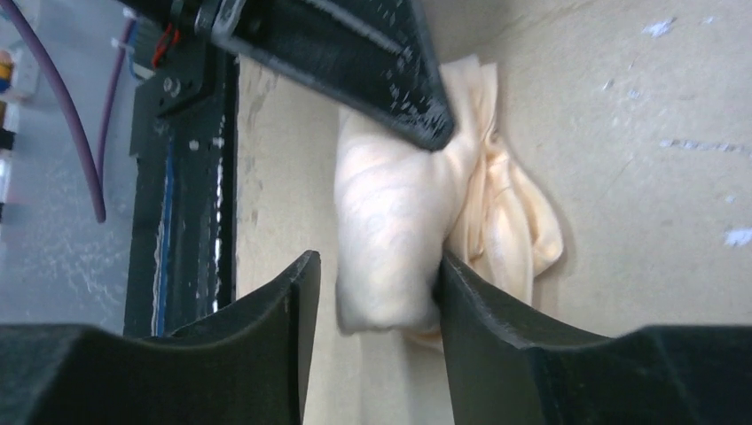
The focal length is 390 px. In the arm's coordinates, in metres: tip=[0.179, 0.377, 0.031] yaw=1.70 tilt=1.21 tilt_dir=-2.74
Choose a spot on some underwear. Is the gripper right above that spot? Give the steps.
Underwear: pixel (398, 221)
Where the gripper would land: (379, 258)
Offset right in the image: about 0.019 m
Offset up in the image: about 0.009 m
Image right, in the arm's axes = (cos(yaw), sin(yaw)) = (cos(1.70), sin(1.70)) = (-0.129, 0.992)
Image up, in the arm's axes = (-sin(yaw), cos(yaw)) = (-0.992, -0.129)
Move = offset right * image right + offset up * image up = 0.019 * (-0.129, 0.992) + 0.009 * (-0.992, -0.129) = (-0.011, 0.018) m
Target = tip + move = (0.179, 0.377) + (-0.011, 0.018) = (0.168, 0.395) m
Length of the move = sqrt((-0.011)^2 + 0.018^2) = 0.021 m
Lined up (within 0.02 m)? 0.021 >= 0.02, so no
